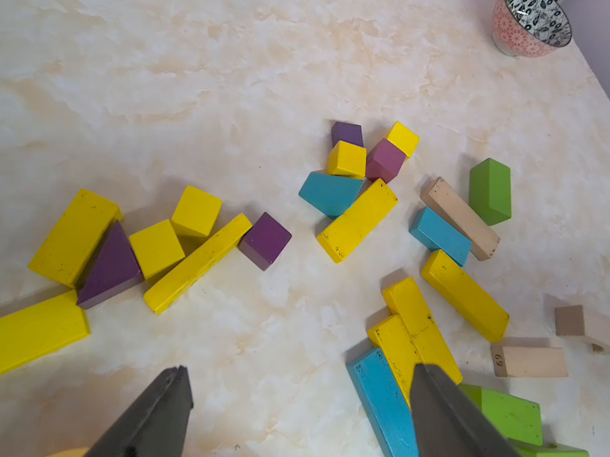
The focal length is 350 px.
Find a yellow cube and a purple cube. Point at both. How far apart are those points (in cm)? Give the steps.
Yellow cube: pixel (196, 212), depth ≈ 26.3 cm
Purple cube: pixel (264, 240), depth ≈ 27.4 cm
Gap across the image ≈ 5.5 cm
Depth gap = 27.4 - 26.3 = 1.1 cm
Distance = √(gap across the image² + depth gap²) = √(5.5² + 1.1²) = 5.6 cm
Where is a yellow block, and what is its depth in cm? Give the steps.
Pixel: (38, 330)
Edges: (16, 312), (35, 359)
Size in the image = √((35 - 16)² + (359 - 312)²) = 51 px
Real size ≈ 3.0 cm
Distance from the camera = focal length × real size / size in the image = 350 × 3.0 / 51 = 20.6 cm
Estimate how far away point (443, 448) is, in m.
0.08
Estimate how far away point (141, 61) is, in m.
0.33
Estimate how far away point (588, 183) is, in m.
0.48
